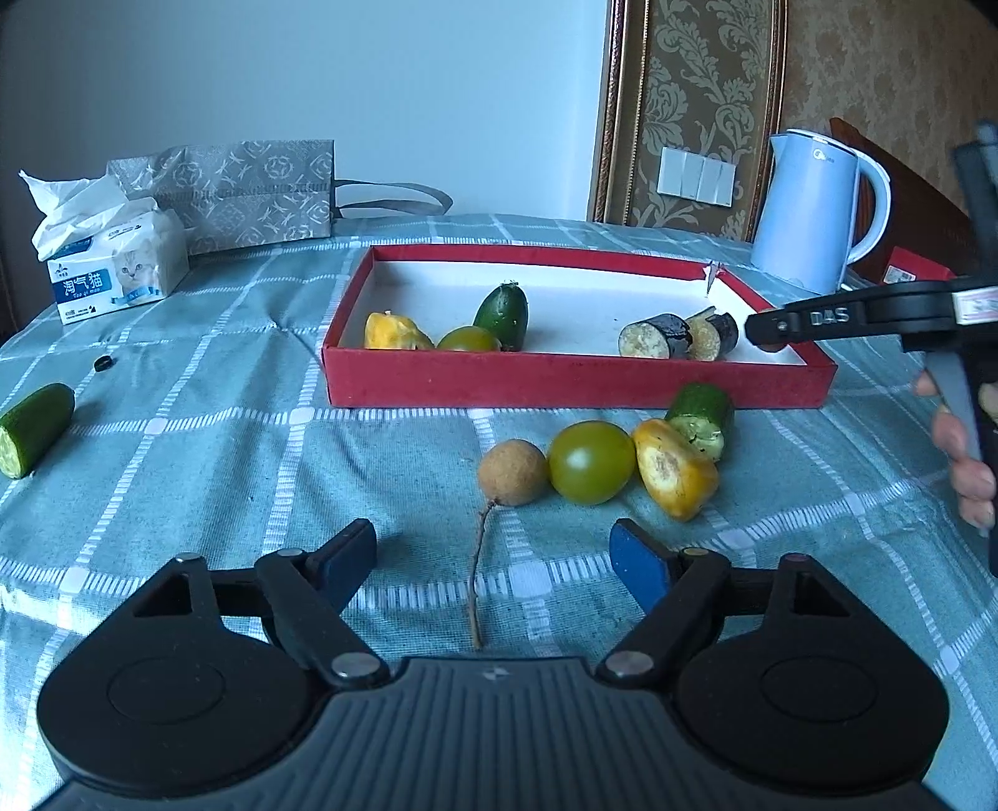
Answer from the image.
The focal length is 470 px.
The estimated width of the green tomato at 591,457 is 3.3 centimeters.
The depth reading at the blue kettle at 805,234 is 51.1 centimeters.
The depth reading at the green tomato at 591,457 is 17.1 centimeters.
